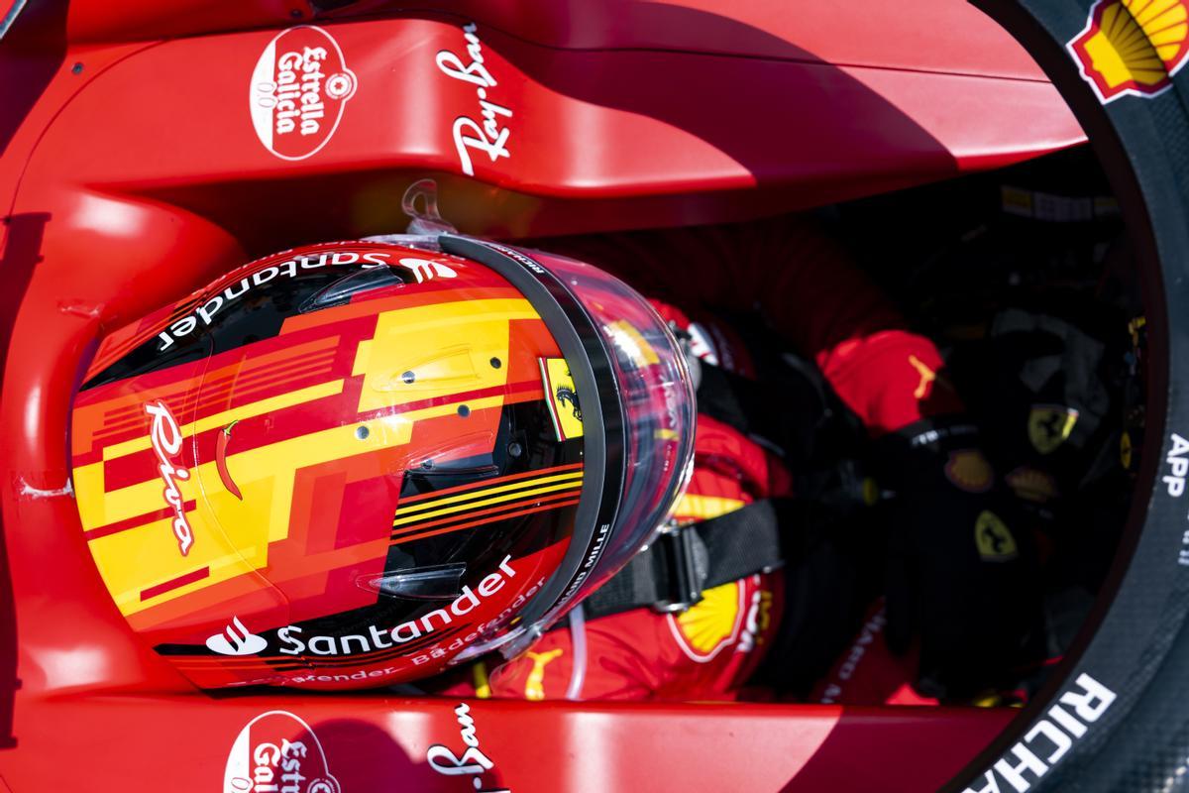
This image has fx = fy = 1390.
Which would the camera see as farther away: the tinted visor or the black glove near (x=955, y=562)?
(a) the tinted visor
(b) the black glove
b
What depth does the camera see the red racing helmet at?
(a) 0.679 metres
(b) 0.388 metres
a
Check whether the width of the red racing helmet is under 0.1 metres.
(a) Yes
(b) No
b
Width across the black glove near (x=955, y=562), please.
(a) 0.162 metres
(b) 0.098 metres
b
Along the viewing direction, how far away is the red race suit?
(a) 6.784 metres
(b) 3.476 metres
(c) 1.781 metres
(d) 0.913 metres
d
Depth of the harness buckle from the viewer?
(a) 1.809 metres
(b) 0.886 metres
b
